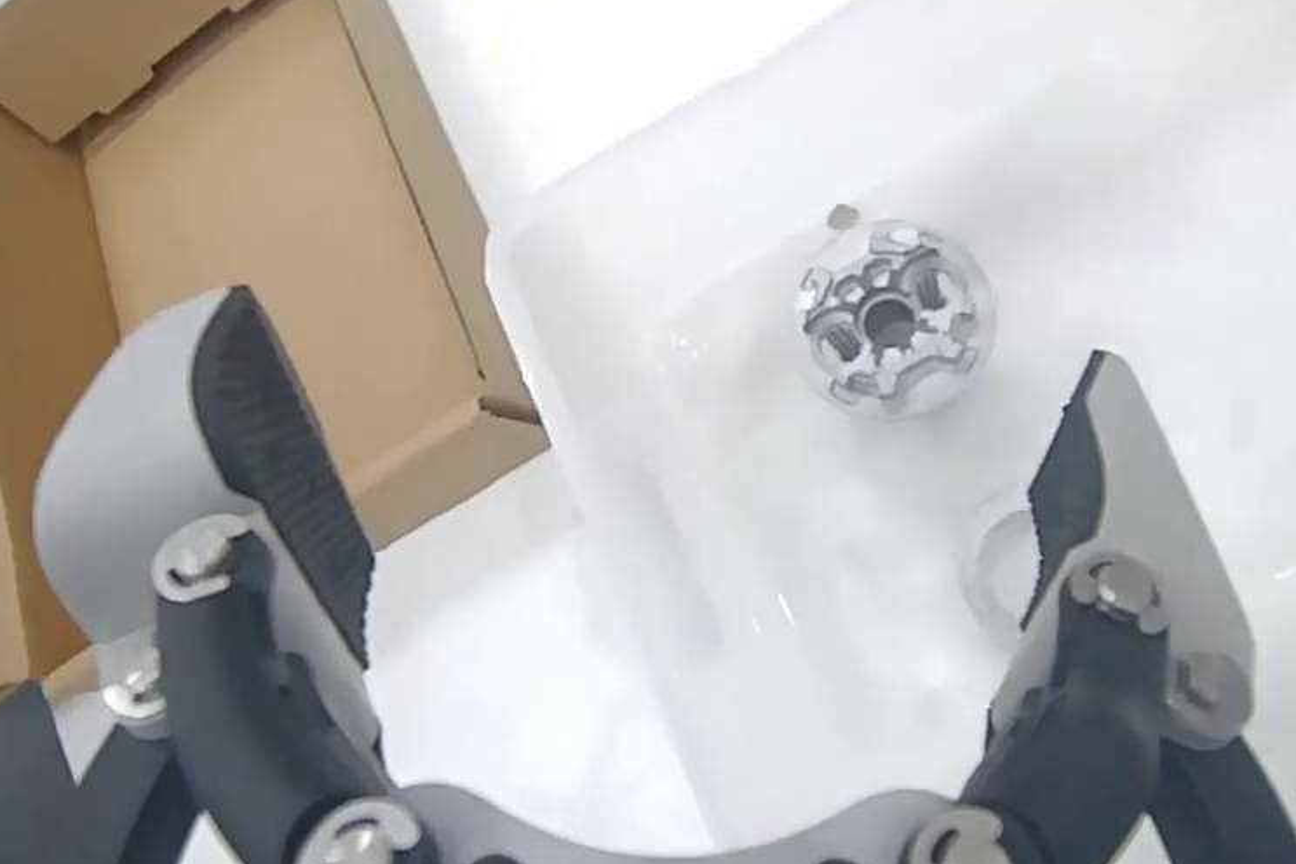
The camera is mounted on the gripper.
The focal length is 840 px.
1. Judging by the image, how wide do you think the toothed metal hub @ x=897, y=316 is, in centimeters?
5.4 cm
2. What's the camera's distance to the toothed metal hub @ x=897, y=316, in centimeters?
23.3 cm
